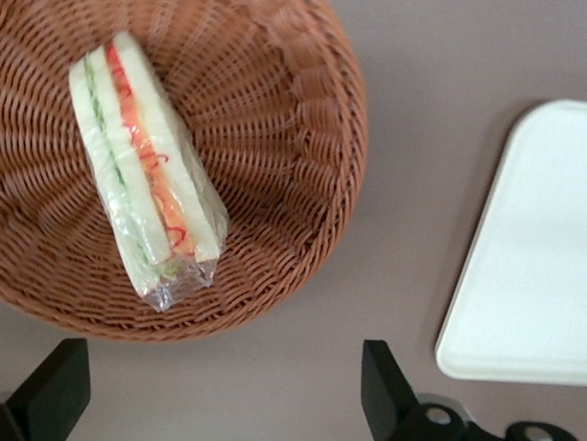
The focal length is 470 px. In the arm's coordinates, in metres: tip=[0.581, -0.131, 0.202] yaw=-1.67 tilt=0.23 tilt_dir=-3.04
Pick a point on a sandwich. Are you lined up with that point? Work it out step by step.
Sandwich: pixel (145, 166)
Spot straight below the gripper: (232, 167)
Gap right in the picture: about -0.045 m
Gap up in the picture: about 0.031 m
Picture right, in the arm's axes = (cos(yaw), sin(yaw)) = (cos(-1.67), sin(-1.67)) = (-0.099, -0.995)
Picture up, in the arm's axes = (-sin(yaw), cos(yaw)) = (0.995, -0.099)
Move = gap right * picture right + gap up * picture up = -0.045 * (-0.099, -0.995) + 0.031 * (0.995, -0.099) = (0.035, 0.042) m
Target = tip + move = (0.581, -0.131) + (0.035, 0.042) = (0.616, -0.089) m
Distance to move = sqrt(0.035^2 + 0.042^2) = 0.055 m
Lined up (within 0.02 m)? 0.055 >= 0.02, so no
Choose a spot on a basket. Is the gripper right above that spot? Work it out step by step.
Basket: pixel (273, 59)
Spot straight below the gripper: (232, 167)
Gap right in the picture: about 0.029 m
Gap up in the picture: about 0.077 m
Picture right, in the arm's axes = (cos(yaw), sin(yaw)) = (cos(-1.67), sin(-1.67)) = (-0.099, -0.995)
Picture up, in the arm's axes = (-sin(yaw), cos(yaw)) = (0.995, -0.099)
Move = gap right * picture right + gap up * picture up = 0.029 * (-0.099, -0.995) + 0.077 * (0.995, -0.099) = (0.074, -0.036) m
Target = tip + move = (0.581, -0.131) + (0.074, -0.036) = (0.655, -0.167) m
Distance to move = sqrt(0.074^2 + (-0.036)^2) = 0.082 m
Lined up (within 0.02 m)? 0.082 >= 0.02, so no
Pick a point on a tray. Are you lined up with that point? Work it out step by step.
Tray: pixel (555, 250)
Spot straight below the gripper: (232, 167)
Gap right in the picture: about 0.274 m
Gap up in the picture: about -0.085 m
Picture right, in the arm's axes = (cos(yaw), sin(yaw)) = (cos(-1.67), sin(-1.67)) = (-0.099, -0.995)
Picture up, in the arm's axes = (-sin(yaw), cos(yaw)) = (0.995, -0.099)
Move = gap right * picture right + gap up * picture up = 0.274 * (-0.099, -0.995) + (-0.085) * (0.995, -0.099) = (-0.112, -0.264) m
Target = tip + move = (0.581, -0.131) + (-0.112, -0.264) = (0.469, -0.395) m
Distance to move = sqrt((-0.112)^2 + (-0.264)^2) = 0.287 m
Lined up (within 0.02 m)? 0.287 >= 0.02, so no
